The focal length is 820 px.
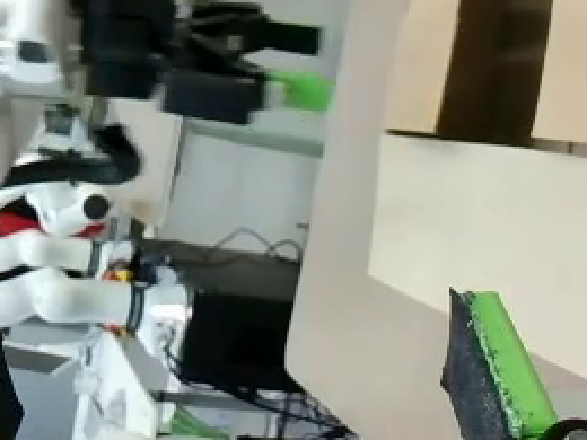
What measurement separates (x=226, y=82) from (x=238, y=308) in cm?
152.8

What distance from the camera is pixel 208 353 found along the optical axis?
2001 mm

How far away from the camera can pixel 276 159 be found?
3586mm

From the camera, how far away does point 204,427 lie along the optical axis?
3.207 meters

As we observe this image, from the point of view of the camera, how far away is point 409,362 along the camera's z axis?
2.633ft

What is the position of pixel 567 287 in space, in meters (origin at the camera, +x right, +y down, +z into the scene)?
(0.159, 0.041, 0.460)

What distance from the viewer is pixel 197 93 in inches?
20.19

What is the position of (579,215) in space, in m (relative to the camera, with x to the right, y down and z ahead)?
(0.165, 0.000, 0.457)

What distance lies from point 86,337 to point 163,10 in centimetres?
185.4

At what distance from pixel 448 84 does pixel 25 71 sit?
306 millimetres

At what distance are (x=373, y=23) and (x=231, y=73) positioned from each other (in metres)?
0.510

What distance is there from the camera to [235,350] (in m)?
2.023

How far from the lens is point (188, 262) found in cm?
229.3

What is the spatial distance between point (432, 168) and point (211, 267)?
174.0 cm

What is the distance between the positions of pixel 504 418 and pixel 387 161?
0.572 meters

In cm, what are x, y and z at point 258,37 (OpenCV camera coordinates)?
(-2.3, -12.5, 55.5)

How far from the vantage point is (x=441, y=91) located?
1.964 ft

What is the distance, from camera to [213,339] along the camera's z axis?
200.0 centimetres
